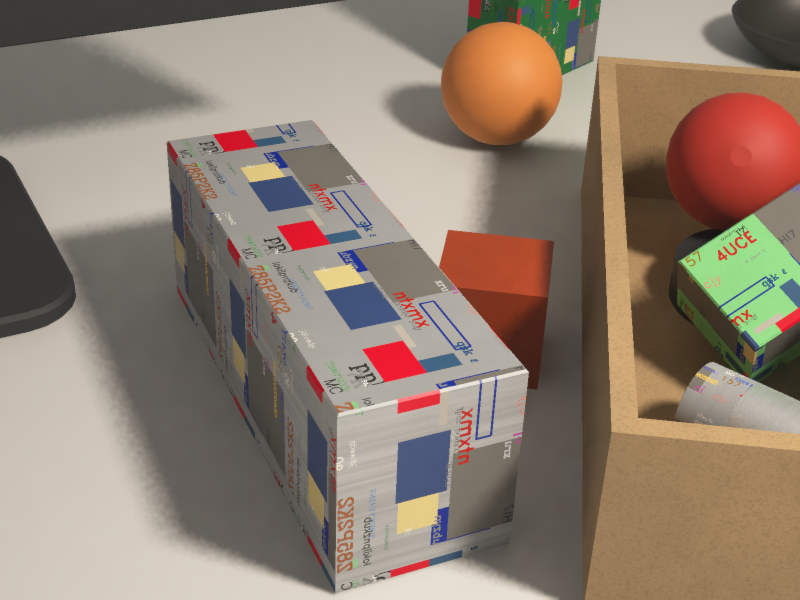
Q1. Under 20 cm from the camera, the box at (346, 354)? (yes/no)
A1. no

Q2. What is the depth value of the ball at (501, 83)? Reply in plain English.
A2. 66.9 cm, roughly.

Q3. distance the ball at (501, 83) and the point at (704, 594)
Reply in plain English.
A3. Around 33.5 cm, point to point.

